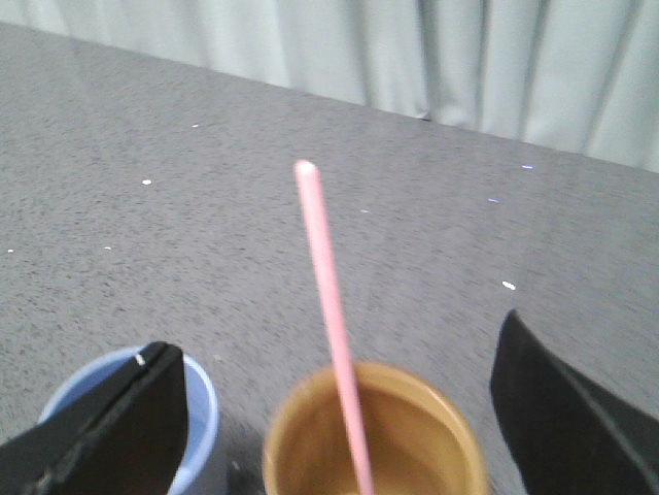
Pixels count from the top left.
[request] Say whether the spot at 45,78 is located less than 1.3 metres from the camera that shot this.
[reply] Yes
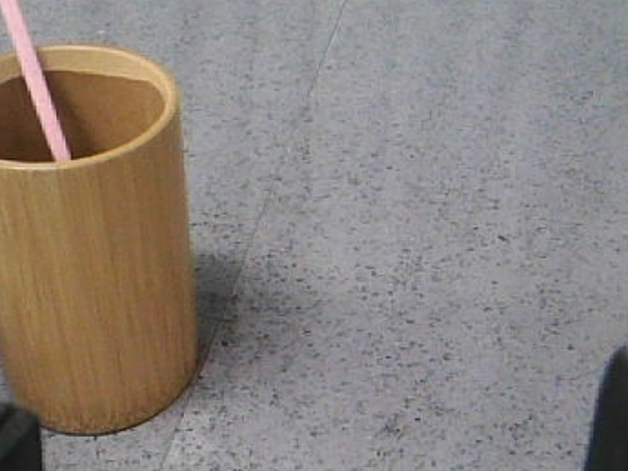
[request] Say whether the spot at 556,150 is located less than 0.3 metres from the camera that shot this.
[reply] No
